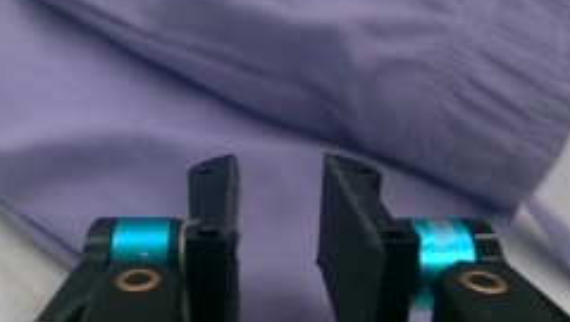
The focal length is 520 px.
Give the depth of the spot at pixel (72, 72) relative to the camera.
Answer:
Depth: 122 mm.
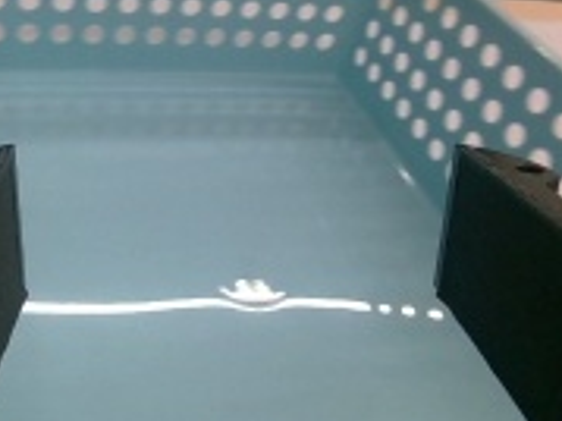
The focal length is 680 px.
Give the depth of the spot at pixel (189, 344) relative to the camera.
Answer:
Depth: 229 mm.
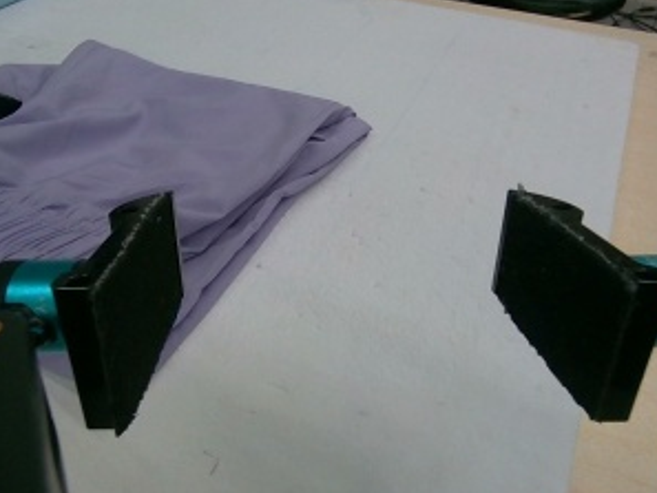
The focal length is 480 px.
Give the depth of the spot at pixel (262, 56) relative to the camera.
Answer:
Depth: 356 mm.
